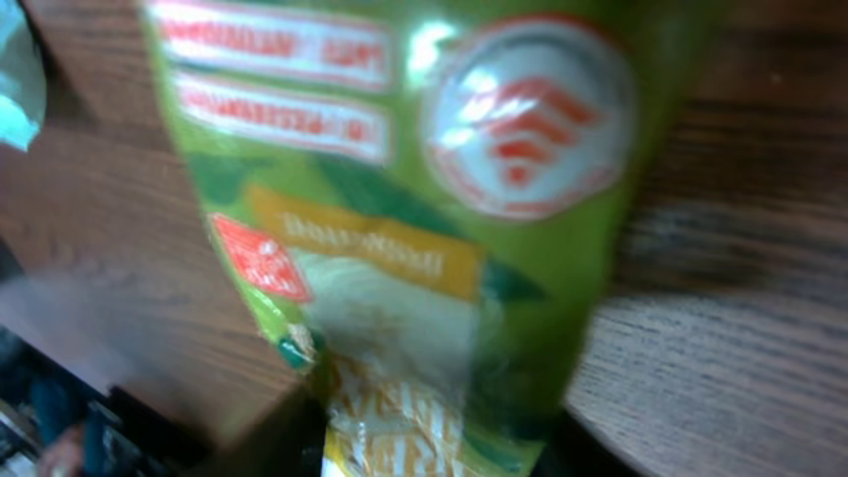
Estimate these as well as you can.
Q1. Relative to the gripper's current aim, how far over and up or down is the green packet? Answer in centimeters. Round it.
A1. Roughly 0 cm left and 6 cm up.

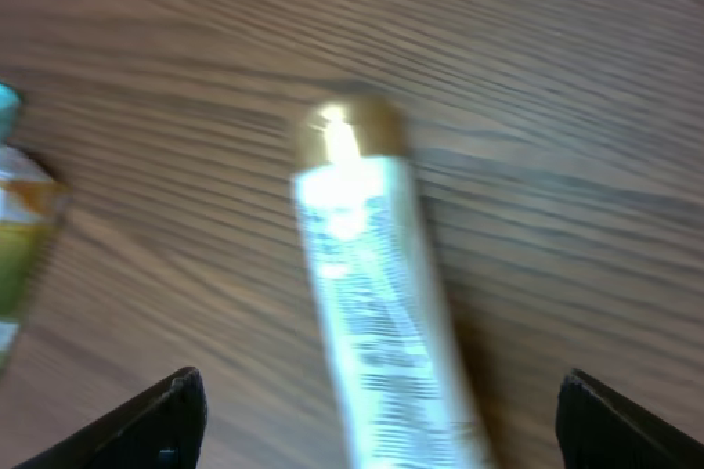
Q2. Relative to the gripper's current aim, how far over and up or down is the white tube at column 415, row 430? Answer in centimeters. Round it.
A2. Roughly 1 cm right and 8 cm down.

